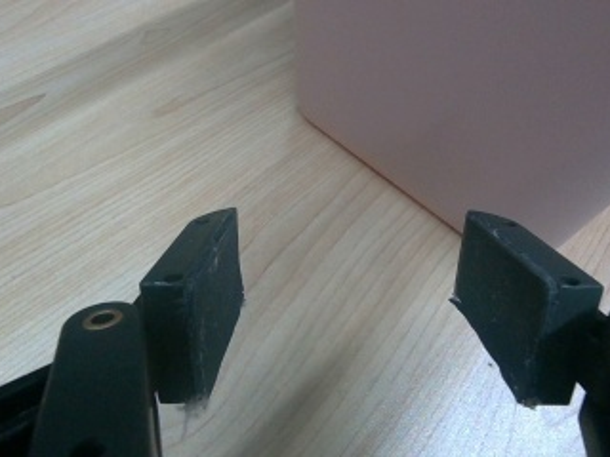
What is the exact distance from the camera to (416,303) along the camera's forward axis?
0.558ft

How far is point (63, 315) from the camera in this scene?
16.2 cm

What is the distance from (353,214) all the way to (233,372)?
0.087 metres

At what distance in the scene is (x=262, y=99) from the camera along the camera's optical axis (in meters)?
0.230

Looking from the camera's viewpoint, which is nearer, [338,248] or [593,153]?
[593,153]

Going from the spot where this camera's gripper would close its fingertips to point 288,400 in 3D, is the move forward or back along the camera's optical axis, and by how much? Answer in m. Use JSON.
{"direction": "forward", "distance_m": 0.035}

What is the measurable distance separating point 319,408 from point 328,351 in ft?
0.068

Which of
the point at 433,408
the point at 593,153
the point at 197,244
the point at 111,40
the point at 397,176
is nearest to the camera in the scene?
the point at 197,244

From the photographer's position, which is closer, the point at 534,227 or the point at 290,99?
the point at 534,227

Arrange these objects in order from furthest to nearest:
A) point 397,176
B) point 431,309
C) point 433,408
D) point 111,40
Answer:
1. point 111,40
2. point 397,176
3. point 431,309
4. point 433,408

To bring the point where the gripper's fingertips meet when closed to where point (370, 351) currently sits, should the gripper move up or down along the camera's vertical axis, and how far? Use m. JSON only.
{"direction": "down", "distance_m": 0.040}

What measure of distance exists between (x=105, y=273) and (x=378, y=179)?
0.129 metres

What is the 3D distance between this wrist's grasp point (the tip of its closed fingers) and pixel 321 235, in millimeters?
73

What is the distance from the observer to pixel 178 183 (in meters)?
0.198

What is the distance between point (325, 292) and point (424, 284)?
4.2 cm

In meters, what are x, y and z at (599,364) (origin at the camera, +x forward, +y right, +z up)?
(0.069, 0.050, -0.023)

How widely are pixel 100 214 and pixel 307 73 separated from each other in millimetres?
115

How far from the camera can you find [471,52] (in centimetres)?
13.0

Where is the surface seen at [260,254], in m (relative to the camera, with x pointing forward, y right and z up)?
(0.179, -0.019, -0.011)

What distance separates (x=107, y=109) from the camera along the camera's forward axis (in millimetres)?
221

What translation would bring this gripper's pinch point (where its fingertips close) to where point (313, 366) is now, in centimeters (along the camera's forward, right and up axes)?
(4.2, -0.8, -4.4)

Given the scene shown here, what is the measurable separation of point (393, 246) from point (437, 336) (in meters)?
0.043

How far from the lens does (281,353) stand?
0.517ft

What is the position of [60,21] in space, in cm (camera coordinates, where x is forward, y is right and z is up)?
(26.1, -15.4, 13.0)

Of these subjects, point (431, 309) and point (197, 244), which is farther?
point (431, 309)

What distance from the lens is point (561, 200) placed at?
5.70 inches

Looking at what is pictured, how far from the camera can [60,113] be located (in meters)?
0.219
